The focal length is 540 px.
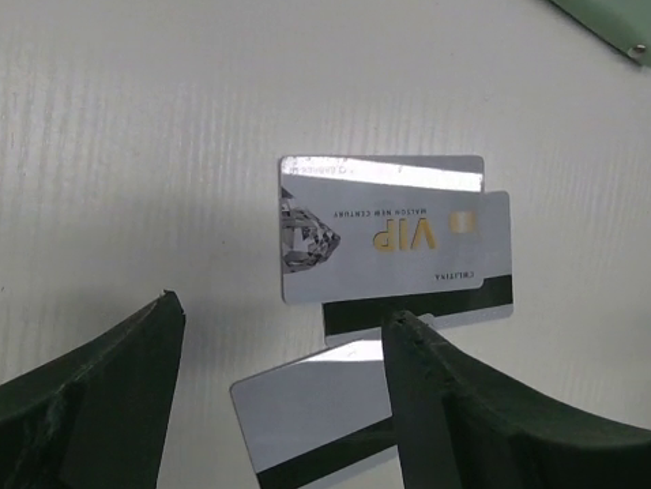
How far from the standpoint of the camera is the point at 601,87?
238 mm

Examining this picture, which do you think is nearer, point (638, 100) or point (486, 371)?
point (486, 371)

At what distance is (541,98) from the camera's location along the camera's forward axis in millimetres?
228

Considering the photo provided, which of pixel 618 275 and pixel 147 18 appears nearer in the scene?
pixel 147 18

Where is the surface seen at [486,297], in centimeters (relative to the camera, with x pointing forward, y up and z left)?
(22.5, -2.2, -6.7)

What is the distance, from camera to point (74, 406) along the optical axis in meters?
0.083

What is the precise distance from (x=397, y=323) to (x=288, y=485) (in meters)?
0.104

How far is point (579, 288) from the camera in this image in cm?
24.2

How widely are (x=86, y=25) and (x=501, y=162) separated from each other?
0.535 feet

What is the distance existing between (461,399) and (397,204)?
12.9 centimetres

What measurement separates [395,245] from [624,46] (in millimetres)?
134

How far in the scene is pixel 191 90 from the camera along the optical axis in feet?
0.587

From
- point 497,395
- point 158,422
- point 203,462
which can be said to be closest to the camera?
point 497,395

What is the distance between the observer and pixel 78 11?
165 millimetres

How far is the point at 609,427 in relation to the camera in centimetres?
7.1

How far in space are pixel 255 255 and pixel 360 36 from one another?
8.9 centimetres

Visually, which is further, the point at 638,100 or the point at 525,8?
the point at 638,100

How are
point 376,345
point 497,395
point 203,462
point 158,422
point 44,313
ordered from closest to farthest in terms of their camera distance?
point 497,395, point 158,422, point 44,313, point 203,462, point 376,345

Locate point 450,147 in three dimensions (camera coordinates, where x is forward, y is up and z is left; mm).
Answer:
(214, 38, -49)

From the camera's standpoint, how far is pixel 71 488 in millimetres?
81

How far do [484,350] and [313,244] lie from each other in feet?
0.292

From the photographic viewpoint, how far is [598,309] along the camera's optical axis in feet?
0.810

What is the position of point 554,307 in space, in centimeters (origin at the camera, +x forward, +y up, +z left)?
(23.8, -2.8, -10.1)
